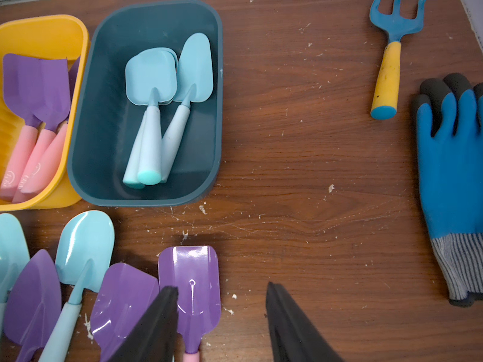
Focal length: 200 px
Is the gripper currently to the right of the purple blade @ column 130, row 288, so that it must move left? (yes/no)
Yes.
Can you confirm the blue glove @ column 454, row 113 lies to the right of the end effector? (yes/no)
Yes.
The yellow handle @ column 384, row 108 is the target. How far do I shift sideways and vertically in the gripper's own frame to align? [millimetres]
right 207 and up 51
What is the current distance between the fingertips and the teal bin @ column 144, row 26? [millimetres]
333
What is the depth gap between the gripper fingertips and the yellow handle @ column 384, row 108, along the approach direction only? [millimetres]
206
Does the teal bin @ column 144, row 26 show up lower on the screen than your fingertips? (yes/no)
No.
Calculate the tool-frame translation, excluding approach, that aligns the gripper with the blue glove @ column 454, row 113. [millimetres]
right 277 and up 48
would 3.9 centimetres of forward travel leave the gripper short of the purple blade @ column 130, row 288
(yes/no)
Yes.
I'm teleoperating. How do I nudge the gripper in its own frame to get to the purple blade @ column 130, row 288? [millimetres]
left 99, down 116 and forward 93
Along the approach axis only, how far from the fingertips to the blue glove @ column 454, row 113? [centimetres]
18.8
